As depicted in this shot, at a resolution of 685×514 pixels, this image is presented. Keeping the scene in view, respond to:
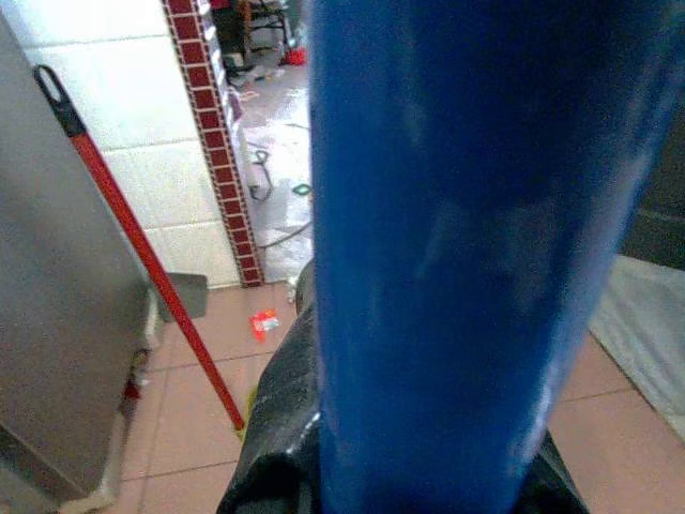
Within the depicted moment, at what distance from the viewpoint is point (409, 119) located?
0.117 feet

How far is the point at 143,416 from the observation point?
103.4cm

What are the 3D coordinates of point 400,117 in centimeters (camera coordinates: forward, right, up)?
(3.6, 0.5, 1.2)

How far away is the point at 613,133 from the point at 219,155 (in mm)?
1163

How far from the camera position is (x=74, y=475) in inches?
31.49

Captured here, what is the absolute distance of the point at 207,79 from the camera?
101.3cm

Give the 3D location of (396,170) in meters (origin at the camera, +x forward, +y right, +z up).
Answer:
(0.037, 0.004, 0.008)

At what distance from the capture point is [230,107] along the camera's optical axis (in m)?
1.17

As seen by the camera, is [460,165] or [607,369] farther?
[607,369]

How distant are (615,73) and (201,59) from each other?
3.637ft

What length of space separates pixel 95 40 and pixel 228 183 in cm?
42.2

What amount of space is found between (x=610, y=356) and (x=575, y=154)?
4.156 ft

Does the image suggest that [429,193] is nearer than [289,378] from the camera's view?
Yes

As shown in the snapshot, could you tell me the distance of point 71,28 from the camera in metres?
0.92

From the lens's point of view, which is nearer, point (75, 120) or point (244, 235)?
point (75, 120)

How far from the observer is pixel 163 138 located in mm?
1078

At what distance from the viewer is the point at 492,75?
0.03 metres

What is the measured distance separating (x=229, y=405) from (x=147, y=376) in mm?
414

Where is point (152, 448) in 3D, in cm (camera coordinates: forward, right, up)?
(97.4, -43.4, -42.8)

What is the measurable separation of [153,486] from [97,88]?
0.89 metres

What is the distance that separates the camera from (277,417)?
6.3 cm

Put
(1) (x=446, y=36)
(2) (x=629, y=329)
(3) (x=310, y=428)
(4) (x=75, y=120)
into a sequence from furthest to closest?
(2) (x=629, y=329), (4) (x=75, y=120), (3) (x=310, y=428), (1) (x=446, y=36)

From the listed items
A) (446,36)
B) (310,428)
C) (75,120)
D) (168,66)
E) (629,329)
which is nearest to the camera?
(446,36)
